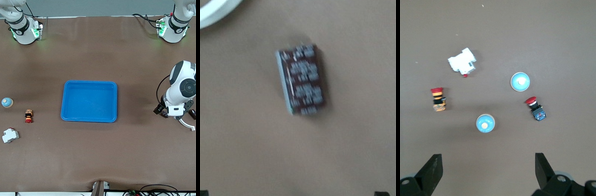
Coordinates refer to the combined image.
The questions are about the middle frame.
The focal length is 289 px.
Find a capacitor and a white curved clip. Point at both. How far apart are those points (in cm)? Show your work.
Capacitor: pixel (303, 80), depth ≈ 20.6 cm
White curved clip: pixel (211, 2), depth ≈ 20.3 cm
Difference across the image ≈ 8.5 cm
Depth difference = 20.6 - 20.3 = 0.3 cm
Total distance = √(difference across the image² + depth difference²) = √(8.5² + 0.3²) = 8.5 cm
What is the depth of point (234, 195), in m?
0.259
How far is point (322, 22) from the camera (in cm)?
21.8
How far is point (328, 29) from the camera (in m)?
0.218
